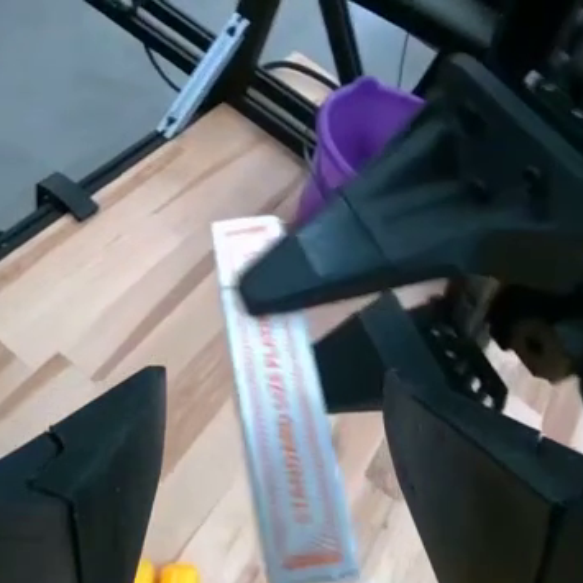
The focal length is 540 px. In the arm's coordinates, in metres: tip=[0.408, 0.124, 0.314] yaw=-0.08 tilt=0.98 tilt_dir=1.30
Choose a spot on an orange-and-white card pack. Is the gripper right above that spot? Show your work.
Orange-and-white card pack: at (286, 429)
Where the gripper would land: (248, 422)
Offset right in the picture ≈ 0.008 m
Offset up in the picture ≈ 0.000 m
Picture right, in the arm's axes = (cos(yaw), sin(yaw)) = (cos(-0.08), sin(-0.08)) = (0.997, -0.080)
Picture up, in the arm's axes = (-sin(yaw), cos(yaw)) = (0.080, 0.997)
Move = offset right × picture right + offset up × picture up = 0.008 × (0.997, -0.080) + 0.000 × (0.080, 0.997) = (0.008, -0.001) m
New position = tip + move = (0.408, 0.124) + (0.008, -0.001) = (0.416, 0.123) m
Distance to move = √(0.008² + (-0.001)²) = 0.008 m
Lined up (within 0.02 m)? 0.008 < 0.02, so yes
